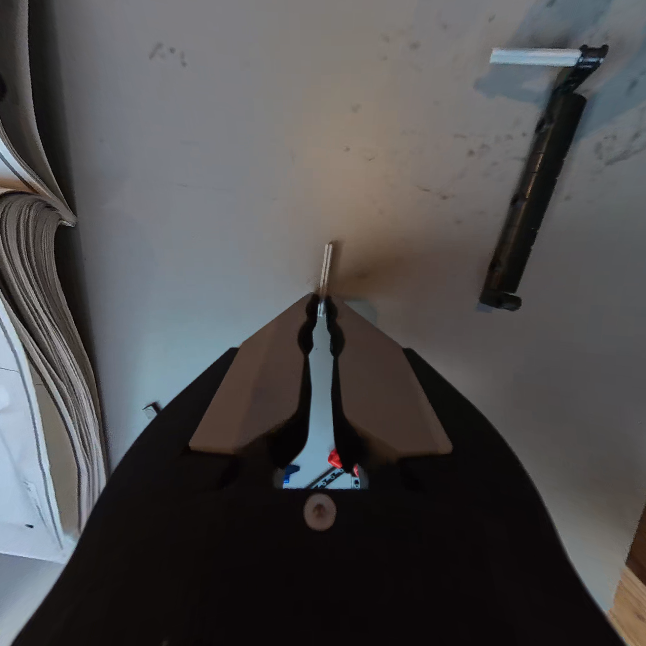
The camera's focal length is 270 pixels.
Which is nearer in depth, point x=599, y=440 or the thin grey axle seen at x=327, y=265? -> the thin grey axle seen at x=327, y=265
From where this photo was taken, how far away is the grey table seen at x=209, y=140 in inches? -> 5.3in
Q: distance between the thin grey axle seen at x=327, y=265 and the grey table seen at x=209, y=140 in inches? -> 3.4in
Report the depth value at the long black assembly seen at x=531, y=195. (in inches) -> 5.1in
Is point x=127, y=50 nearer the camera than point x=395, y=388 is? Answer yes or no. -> no
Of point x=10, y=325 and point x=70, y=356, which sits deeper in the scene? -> point x=70, y=356
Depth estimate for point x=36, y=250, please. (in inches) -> 5.2in
